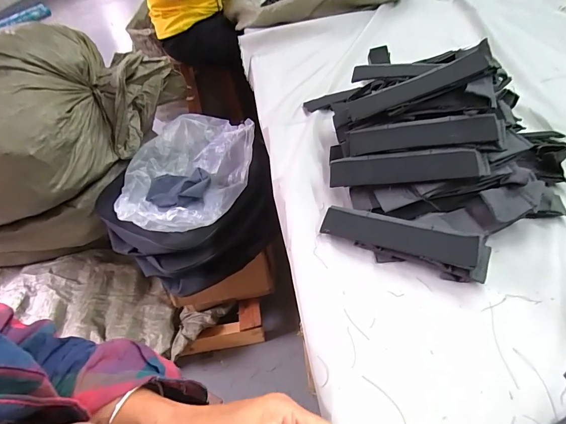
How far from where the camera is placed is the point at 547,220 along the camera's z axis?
437 mm

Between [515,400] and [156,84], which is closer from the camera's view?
[515,400]

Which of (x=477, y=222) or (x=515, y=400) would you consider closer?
(x=515, y=400)

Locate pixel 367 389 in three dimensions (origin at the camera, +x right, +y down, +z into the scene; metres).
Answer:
(0.078, 0.165, 0.318)

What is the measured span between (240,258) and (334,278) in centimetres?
52.3

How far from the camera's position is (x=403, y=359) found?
1.102ft

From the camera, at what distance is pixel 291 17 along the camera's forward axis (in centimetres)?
113.0

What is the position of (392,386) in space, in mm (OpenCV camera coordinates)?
(102, 162, 318)

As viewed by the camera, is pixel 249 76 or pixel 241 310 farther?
pixel 241 310

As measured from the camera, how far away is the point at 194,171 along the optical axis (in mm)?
1004

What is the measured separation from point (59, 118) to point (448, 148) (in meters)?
0.939

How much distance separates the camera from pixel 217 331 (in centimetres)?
110.7

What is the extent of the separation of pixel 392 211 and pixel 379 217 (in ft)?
0.065

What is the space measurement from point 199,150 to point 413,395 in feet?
2.906

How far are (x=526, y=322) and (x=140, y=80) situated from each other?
4.073ft

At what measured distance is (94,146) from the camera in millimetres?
1058

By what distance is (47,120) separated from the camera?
899 millimetres

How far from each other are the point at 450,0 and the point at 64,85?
125.7 centimetres

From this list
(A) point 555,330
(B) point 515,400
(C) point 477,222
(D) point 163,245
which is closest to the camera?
(B) point 515,400

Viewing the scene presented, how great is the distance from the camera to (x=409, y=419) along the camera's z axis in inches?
11.70

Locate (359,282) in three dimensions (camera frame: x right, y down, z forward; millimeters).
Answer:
(91, 83, 405)

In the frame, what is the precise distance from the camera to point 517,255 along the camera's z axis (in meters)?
0.404

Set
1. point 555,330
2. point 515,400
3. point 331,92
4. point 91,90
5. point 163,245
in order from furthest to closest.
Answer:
1. point 91,90
2. point 163,245
3. point 331,92
4. point 555,330
5. point 515,400
